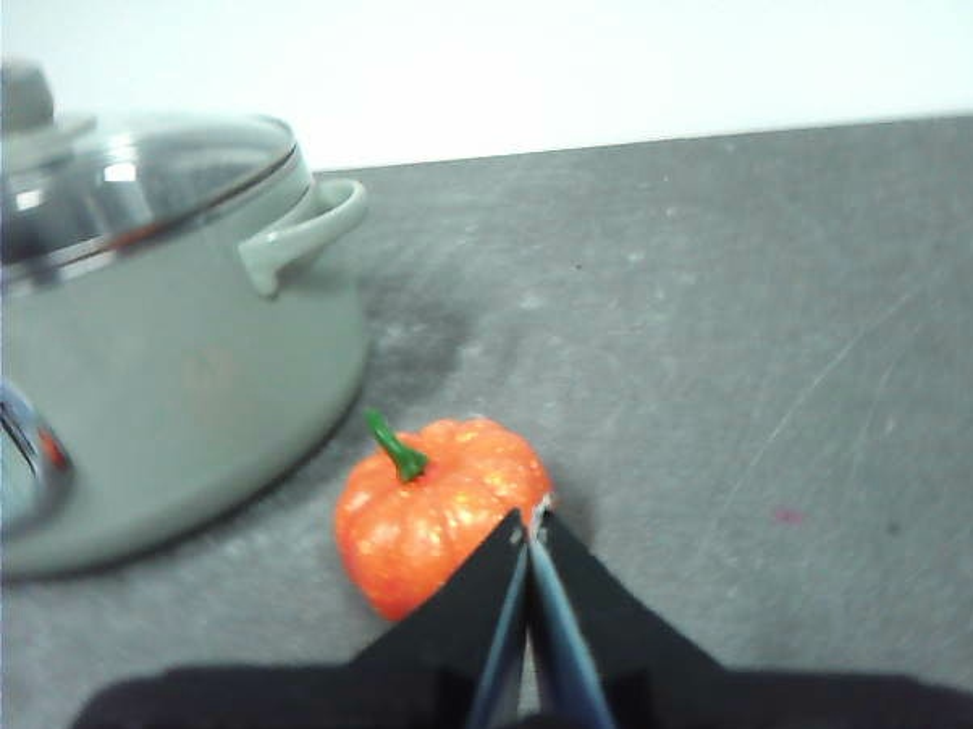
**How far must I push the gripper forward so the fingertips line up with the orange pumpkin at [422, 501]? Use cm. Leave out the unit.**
10.7

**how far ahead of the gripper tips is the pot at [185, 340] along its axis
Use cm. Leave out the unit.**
16.0

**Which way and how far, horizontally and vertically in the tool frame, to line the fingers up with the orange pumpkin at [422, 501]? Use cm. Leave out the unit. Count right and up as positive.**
-3.7, -5.7

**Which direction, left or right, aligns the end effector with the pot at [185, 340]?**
left

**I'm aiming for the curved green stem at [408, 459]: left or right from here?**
left

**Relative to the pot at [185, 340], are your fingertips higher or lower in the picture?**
lower

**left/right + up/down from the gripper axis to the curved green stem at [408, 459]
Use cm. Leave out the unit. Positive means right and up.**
-4.4, -4.8

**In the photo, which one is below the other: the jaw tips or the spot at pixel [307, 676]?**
the spot at pixel [307, 676]

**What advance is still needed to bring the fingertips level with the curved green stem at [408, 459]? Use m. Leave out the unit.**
0.120

